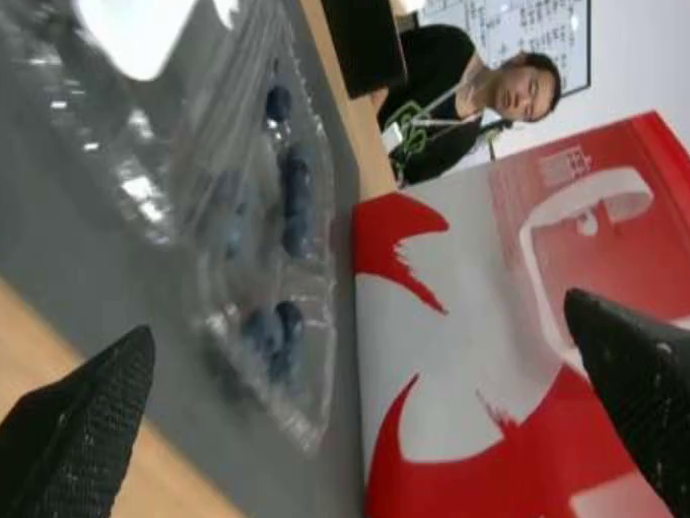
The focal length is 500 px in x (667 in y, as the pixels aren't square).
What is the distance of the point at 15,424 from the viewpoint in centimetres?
7.9

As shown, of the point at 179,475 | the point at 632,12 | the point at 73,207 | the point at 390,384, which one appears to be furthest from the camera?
the point at 632,12

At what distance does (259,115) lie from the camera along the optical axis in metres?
0.328

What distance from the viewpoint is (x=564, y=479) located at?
34.1cm

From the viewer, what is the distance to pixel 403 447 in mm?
388

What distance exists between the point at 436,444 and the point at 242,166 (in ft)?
0.709

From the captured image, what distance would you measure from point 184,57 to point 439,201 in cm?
29.5

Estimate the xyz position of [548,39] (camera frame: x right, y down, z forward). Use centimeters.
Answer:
(106.7, -86.5, 269.7)

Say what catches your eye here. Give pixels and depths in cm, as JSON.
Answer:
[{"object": "container", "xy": [275, 214], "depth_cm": 32.3}, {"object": "takeout bag", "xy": [488, 399], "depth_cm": 37.7}]

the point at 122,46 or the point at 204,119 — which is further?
the point at 204,119

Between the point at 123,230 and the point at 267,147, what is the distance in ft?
0.532

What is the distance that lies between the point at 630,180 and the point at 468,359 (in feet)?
0.523

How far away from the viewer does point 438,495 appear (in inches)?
14.36

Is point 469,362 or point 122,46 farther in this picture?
point 469,362

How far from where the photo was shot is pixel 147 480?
0.164 m

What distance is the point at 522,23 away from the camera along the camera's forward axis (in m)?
2.663

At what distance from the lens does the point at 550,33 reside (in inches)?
105.64

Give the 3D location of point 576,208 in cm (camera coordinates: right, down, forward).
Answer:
(17.8, -2.9, 39.3)
